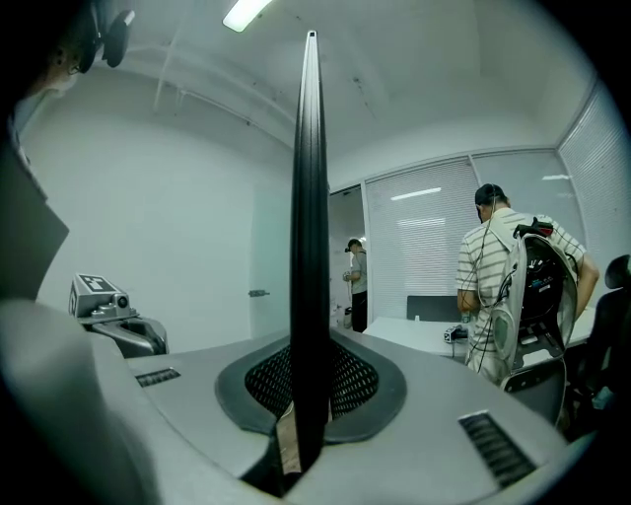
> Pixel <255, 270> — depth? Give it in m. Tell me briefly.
1.70 metres, roughly.
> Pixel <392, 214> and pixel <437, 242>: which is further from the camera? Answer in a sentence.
It would be pixel <392, 214>.
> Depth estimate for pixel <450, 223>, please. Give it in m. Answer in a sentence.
The depth is 1.13 metres.
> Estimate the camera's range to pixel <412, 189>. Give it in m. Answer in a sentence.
That's 1.36 metres.
